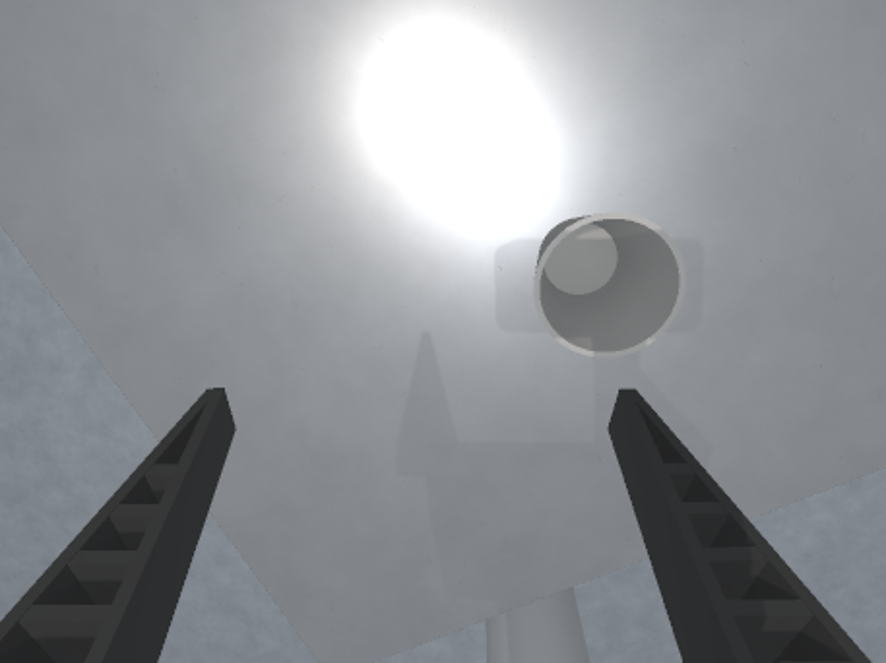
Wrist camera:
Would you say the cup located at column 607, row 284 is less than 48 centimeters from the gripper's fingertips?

Yes

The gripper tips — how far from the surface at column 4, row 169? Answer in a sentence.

That's about 40.2 centimeters.

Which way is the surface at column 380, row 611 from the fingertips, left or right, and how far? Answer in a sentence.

That's 4.0 centimeters to the left.

